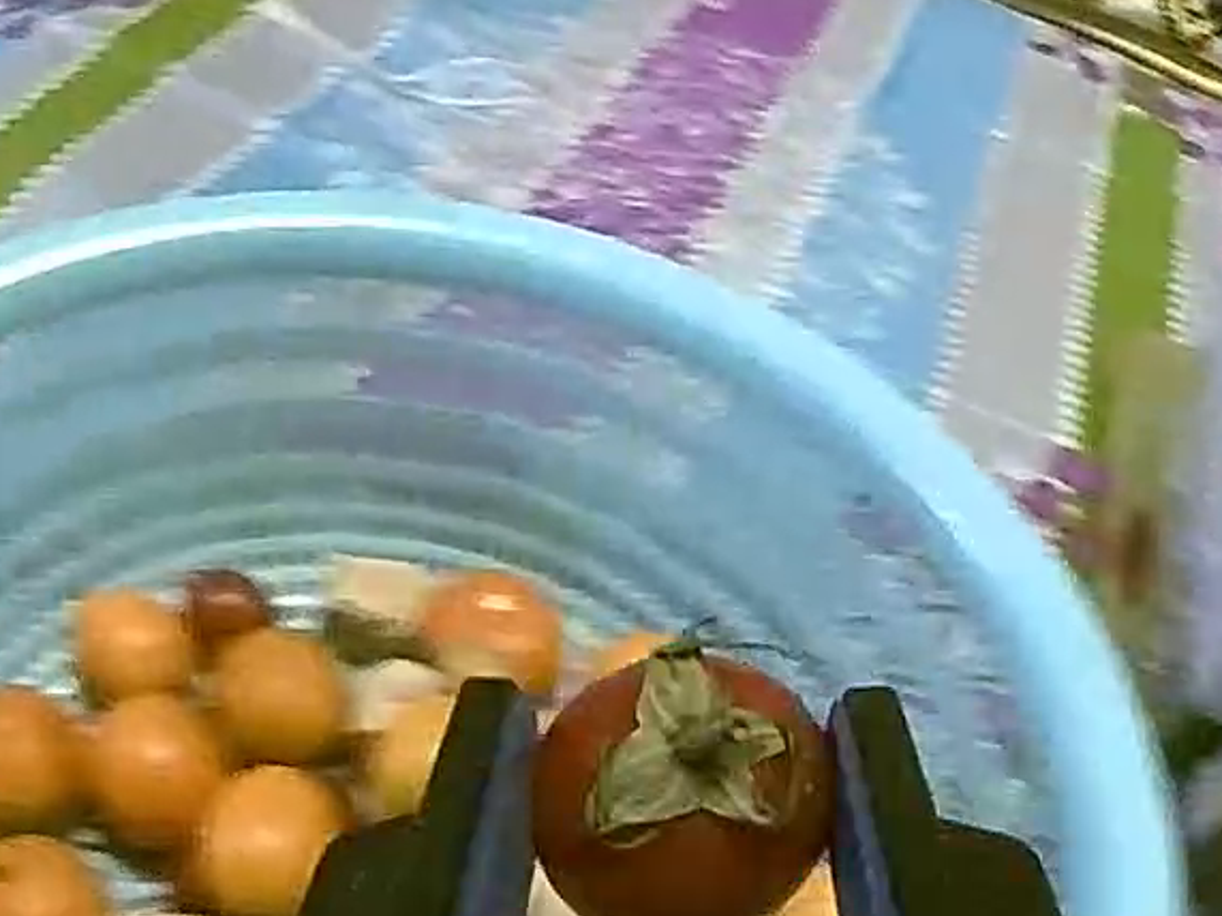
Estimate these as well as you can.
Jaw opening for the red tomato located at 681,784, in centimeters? Looks like 2.9 cm.
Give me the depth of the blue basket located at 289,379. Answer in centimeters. Maybe 36.6 cm.
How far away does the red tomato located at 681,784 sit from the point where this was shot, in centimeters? Approximately 11.3 cm.
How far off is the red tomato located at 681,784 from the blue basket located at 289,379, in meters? Somewhere around 0.281 m.
